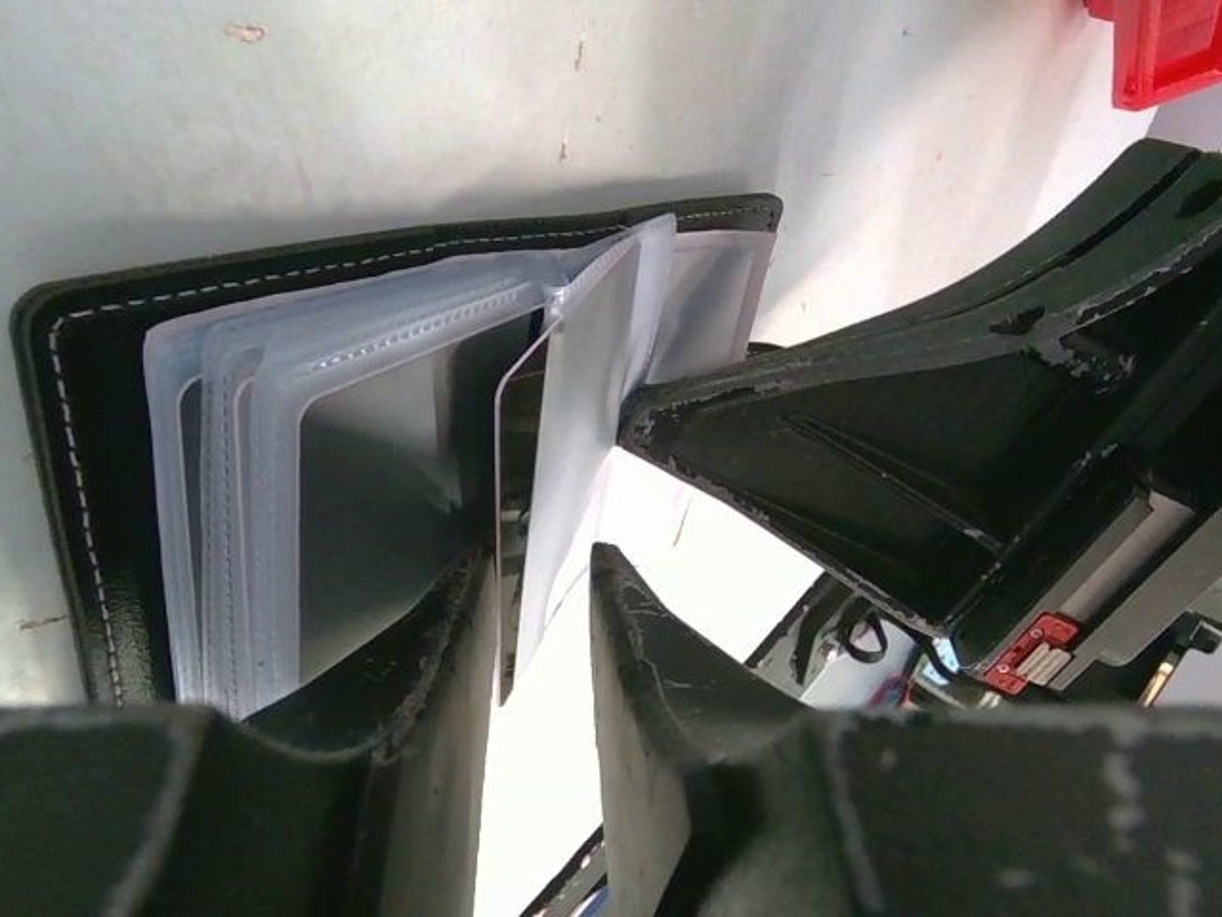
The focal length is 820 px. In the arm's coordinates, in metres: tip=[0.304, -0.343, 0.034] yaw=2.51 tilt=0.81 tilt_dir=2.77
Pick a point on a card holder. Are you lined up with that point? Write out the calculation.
Card holder: at (81, 323)
Going straight down, the gripper lands at: (520, 545)
Offset right in the picture ≈ -0.052 m
Offset up in the picture ≈ 0.062 m
Picture right, in the arm's axes = (cos(yaw), sin(yaw)) = (cos(2.51), sin(2.51)) = (-0.807, 0.590)
Picture up, in the arm's axes = (-sin(yaw), cos(yaw)) = (-0.590, -0.807)
Move = offset right · picture right + offset up · picture up = -0.052 · (-0.807, 0.590) + 0.062 · (-0.590, -0.807) = (0.005, -0.081) m
Target = tip + move = (0.304, -0.343) + (0.005, -0.081) = (0.309, -0.424) m
Length of the move = √(0.005² + (-0.081)²) = 0.081 m
Lined up (within 0.02 m)? 0.081 ≥ 0.02, so no
